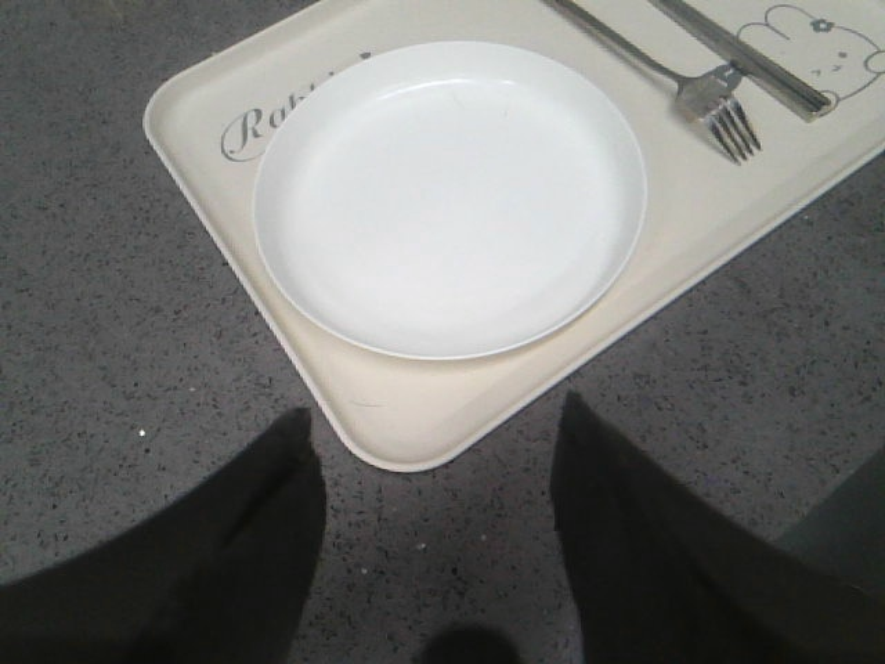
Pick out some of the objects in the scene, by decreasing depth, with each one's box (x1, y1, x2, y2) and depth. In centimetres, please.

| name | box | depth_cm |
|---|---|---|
| beige tray | [144, 0, 885, 472] | 37.9 |
| silver knife | [650, 0, 831, 122] | 34.9 |
| silver fork | [546, 0, 762, 165] | 34.1 |
| white plate | [254, 42, 647, 360] | 33.7 |

